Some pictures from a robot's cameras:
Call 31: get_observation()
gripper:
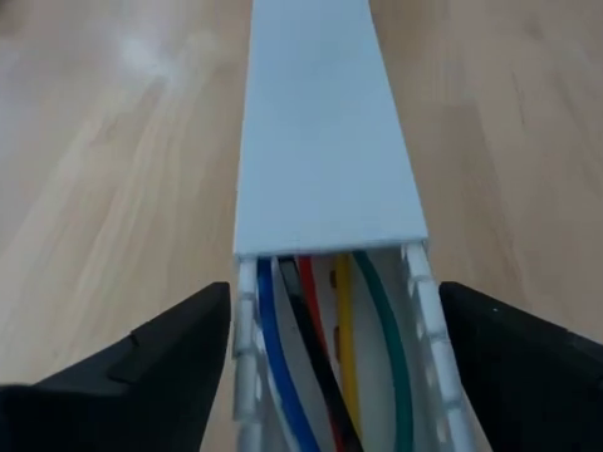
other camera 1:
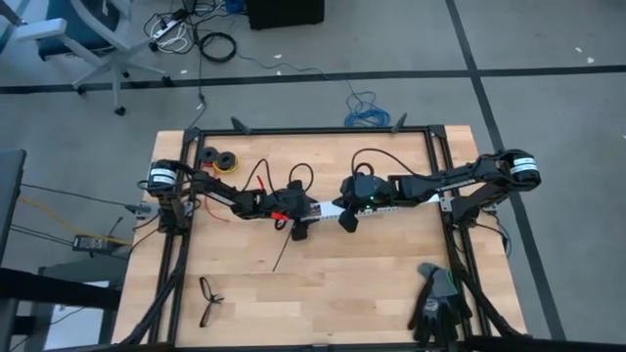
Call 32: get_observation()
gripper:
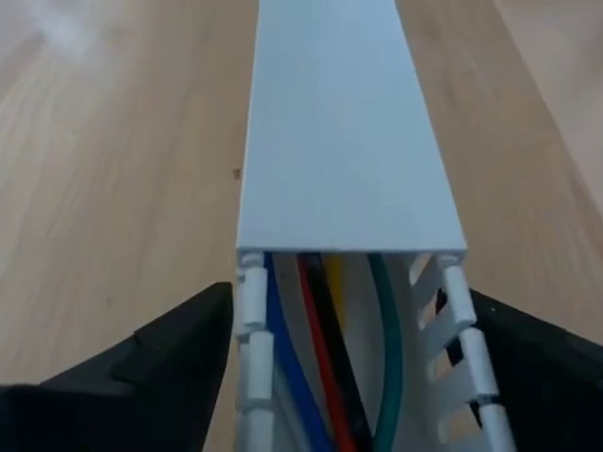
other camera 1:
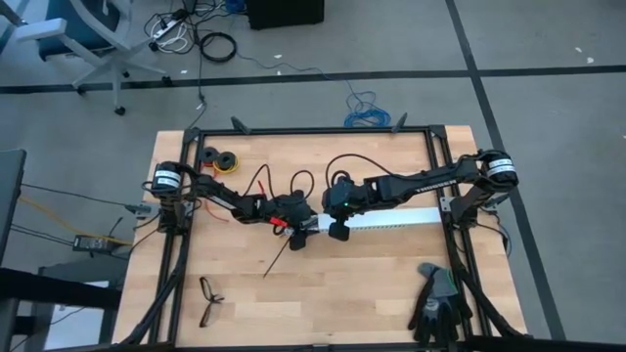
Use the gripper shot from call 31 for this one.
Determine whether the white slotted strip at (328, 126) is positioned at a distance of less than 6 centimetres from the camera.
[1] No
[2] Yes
[1]
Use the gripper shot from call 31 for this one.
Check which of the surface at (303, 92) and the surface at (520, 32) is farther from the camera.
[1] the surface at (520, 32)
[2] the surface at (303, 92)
[1]
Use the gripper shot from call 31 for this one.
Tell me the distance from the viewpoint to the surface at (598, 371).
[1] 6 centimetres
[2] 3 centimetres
[1]
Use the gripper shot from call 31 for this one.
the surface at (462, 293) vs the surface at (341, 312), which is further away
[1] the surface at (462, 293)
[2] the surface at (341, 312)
[2]
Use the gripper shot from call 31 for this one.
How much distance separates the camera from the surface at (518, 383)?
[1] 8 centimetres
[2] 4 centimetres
[1]
